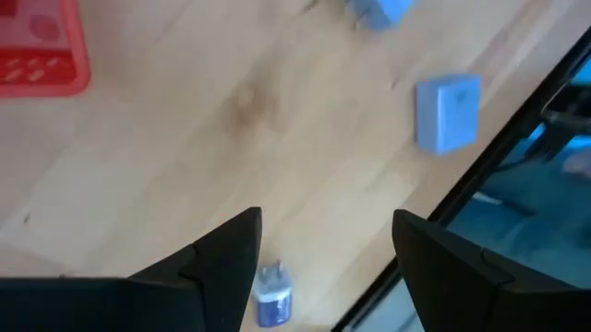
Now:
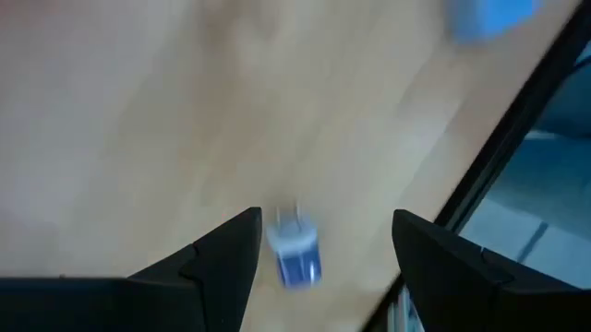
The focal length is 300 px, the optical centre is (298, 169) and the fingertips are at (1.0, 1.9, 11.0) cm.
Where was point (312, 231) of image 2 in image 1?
[289, 282]
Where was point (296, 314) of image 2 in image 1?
out of view
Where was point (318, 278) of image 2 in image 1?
[288, 320]
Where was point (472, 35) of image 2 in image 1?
[430, 144]
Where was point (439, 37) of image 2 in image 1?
[407, 140]
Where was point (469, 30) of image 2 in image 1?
[430, 141]
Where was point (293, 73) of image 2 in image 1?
[293, 160]
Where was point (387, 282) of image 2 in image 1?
[336, 319]
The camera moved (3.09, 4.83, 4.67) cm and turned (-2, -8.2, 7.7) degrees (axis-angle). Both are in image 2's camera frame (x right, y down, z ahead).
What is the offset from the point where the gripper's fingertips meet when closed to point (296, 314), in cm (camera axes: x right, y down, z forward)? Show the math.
In image 1: out of view, so can't triangulate
Depth by eye ≈ 23.3 cm
Right of the camera = (x - centre x) × depth / focal length = (296 - 298) × 23.3 / 300 = -0.2 cm
Down from the camera = (y - centre y) × depth / focal length = (314 - 169) × 23.3 / 300 = 11.3 cm
Offset = (right, down, depth) - fingertips = (-0.2, 11.3, 23.3) - (1.0, 1.9, 11.0) = (-1.2, 9.4, 12.3) cm
Is that point where the fingertips would close? no
